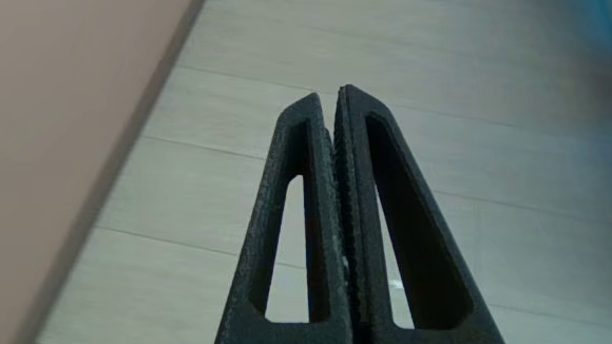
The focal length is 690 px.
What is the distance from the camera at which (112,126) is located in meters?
1.034

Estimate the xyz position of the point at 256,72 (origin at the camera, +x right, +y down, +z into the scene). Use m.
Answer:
(-0.095, -0.192, 1.308)

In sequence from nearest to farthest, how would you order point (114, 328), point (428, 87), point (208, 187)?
1. point (114, 328)
2. point (208, 187)
3. point (428, 87)

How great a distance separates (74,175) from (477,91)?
0.779 m

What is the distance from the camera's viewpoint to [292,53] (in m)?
1.363

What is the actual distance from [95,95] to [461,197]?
0.595m

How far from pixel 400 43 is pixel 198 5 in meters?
0.424

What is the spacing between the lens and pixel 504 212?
112.0 centimetres

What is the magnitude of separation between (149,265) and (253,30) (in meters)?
0.615

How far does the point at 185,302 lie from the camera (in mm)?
939

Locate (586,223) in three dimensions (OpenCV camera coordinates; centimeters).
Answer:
(44.3, 8.0, 111.8)

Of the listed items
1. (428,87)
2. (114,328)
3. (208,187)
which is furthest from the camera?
(428,87)

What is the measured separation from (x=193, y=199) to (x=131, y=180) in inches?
4.22

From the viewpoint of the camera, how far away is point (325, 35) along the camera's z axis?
141.6cm

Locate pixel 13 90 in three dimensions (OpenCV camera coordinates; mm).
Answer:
(-309, -87, 706)

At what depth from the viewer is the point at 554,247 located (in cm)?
107.6

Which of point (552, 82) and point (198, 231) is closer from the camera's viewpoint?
point (198, 231)

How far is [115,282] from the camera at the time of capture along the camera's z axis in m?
0.948

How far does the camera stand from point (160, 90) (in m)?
1.242

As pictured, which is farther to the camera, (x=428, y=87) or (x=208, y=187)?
(x=428, y=87)

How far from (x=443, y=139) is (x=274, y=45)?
1.286 feet

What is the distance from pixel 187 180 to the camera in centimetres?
109.5

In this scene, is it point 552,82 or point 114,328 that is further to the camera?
point 552,82
